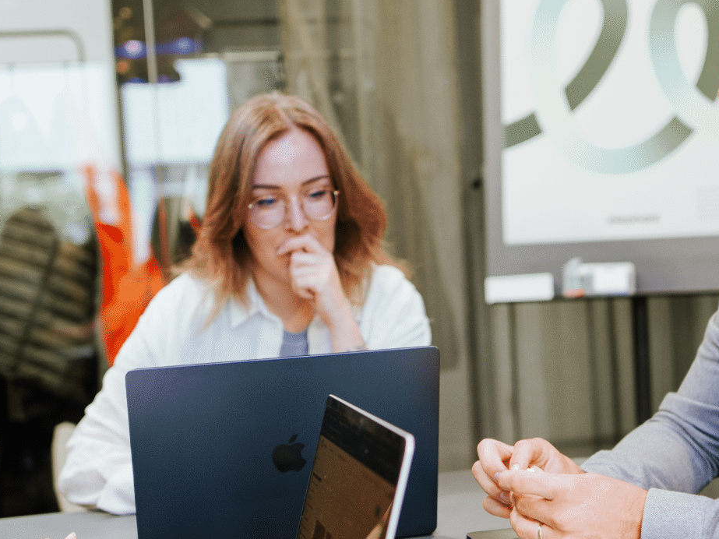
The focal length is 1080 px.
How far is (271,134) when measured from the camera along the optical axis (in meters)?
2.16

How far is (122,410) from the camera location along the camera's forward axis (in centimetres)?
179

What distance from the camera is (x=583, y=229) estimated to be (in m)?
2.67

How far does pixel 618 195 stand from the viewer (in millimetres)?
2651

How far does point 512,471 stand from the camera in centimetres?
122

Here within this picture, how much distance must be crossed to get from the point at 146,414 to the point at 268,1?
2192mm

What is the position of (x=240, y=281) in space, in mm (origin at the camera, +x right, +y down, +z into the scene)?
(-237, 26, 2214)

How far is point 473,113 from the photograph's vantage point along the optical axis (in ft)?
9.87

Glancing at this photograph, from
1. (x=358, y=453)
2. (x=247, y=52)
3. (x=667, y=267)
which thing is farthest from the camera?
(x=247, y=52)

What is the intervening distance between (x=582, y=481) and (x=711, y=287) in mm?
1557

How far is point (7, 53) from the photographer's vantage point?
3356 millimetres

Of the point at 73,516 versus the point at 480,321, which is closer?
the point at 73,516

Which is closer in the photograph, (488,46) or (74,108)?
(488,46)

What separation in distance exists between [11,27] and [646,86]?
190cm

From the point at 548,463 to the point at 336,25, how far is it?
1904 millimetres

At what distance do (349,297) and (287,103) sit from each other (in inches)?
16.4

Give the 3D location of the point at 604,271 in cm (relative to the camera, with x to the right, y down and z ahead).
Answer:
(61, 1, 262)

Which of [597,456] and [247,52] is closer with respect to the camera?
[597,456]

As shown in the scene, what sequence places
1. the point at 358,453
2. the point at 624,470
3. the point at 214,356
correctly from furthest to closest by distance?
the point at 214,356 → the point at 624,470 → the point at 358,453

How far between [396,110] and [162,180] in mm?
759

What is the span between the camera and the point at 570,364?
3019mm

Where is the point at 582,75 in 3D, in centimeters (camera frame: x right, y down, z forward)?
(56, -48, 267)

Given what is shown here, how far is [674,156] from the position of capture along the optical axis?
262cm
